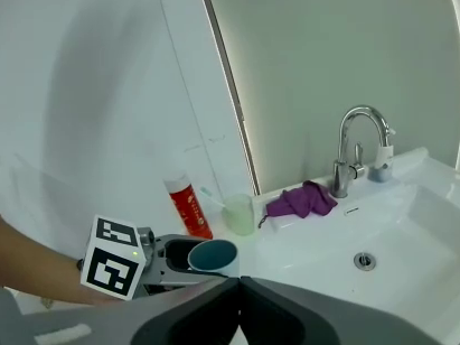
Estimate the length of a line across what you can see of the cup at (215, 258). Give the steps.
Real size ≈ 7.9 cm
Edges: (188, 258), (237, 258)
Apparent size = 237 − 188 = 49 px
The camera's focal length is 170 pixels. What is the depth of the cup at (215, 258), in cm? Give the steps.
Distance from the camera = focal length × real size ÷ apparent size = 170 × 7.9 ÷ 49 = 27.4 cm
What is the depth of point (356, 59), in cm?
44.6
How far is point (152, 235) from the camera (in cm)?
22.8
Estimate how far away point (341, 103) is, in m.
0.520
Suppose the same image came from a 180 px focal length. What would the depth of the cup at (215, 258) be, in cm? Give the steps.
Distance from the camera = focal length × real size ÷ apparent size = 180 × 7.9 ÷ 49 = 29.0 cm
